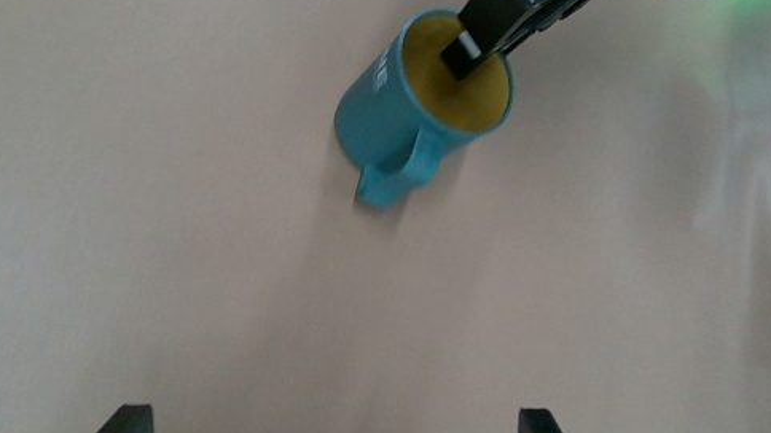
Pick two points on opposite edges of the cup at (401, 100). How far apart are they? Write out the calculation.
Physical size: about 7.2 cm
Opposite edges: (368, 69), (454, 149)
Size in the image = sqrt((454 - 368)^2 + (149 - 69)^2) = 117 px
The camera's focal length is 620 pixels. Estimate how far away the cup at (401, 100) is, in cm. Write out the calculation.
Distance from the camera = focal length * physical size / size in the image = 620 * 7.2 / 117 = 38.2 cm
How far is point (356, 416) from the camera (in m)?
0.365
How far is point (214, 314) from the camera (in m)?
0.346
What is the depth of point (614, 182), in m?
0.534
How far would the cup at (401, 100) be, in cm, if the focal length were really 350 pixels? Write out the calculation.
Distance from the camera = focal length * physical size / size in the image = 350 * 7.2 / 117 = 21.5 cm
